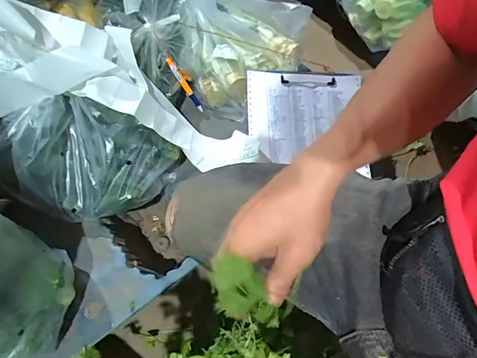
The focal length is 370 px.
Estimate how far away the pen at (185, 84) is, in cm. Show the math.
Edge pixels: (167, 55), (203, 111)
Physical size parallel to the image plane: about 14.1 cm
Size in the image = sqrt((203 - 167)^2 + (111 - 55)^2) = 67 px
Distance = focal length * physical size / size in the image = 370 * 14.1 / 67 = 77.9 cm
